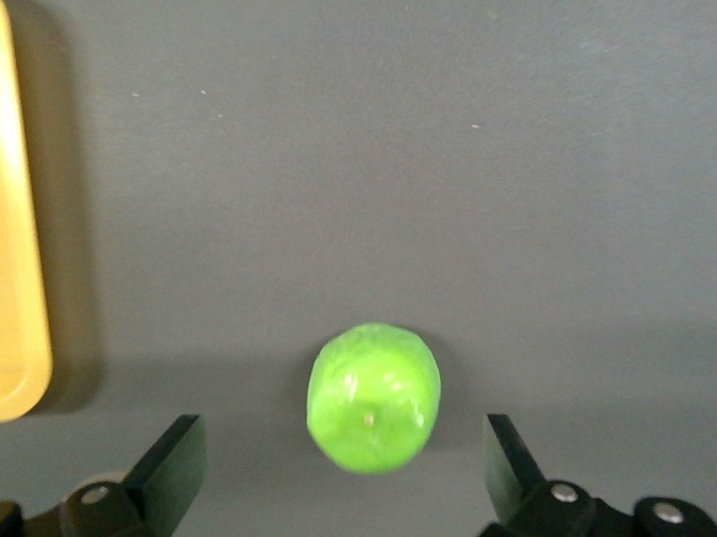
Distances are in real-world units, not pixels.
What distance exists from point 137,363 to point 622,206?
1.039ft

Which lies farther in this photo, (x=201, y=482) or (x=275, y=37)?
(x=275, y=37)

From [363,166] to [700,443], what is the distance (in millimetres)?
269

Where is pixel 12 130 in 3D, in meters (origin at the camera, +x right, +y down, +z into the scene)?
(-0.198, -0.079, 0.271)

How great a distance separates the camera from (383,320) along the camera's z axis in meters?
0.294

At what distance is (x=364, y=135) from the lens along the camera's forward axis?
0.284 metres

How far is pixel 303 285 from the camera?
0.296m

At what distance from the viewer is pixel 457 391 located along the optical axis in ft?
0.968

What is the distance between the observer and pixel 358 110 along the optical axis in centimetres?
28.3

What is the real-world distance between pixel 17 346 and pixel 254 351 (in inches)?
6.21

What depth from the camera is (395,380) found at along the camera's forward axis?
0.757 ft

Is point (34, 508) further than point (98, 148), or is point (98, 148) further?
point (34, 508)

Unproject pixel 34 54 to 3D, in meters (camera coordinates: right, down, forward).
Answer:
(-0.201, -0.133, 0.294)

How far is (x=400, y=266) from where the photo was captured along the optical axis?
29.0 centimetres

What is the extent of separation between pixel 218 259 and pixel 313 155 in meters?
0.088

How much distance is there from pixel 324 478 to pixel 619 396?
19.3 cm

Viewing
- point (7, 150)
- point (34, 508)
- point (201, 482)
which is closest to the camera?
point (201, 482)

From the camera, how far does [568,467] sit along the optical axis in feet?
0.968

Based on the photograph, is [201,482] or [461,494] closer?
[201,482]

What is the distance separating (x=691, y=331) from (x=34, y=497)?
1.438 ft

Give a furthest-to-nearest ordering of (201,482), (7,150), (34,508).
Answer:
(34,508) > (7,150) > (201,482)

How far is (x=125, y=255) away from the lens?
302 millimetres

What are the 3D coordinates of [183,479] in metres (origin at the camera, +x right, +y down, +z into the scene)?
(-0.050, 0.060, 0.136)
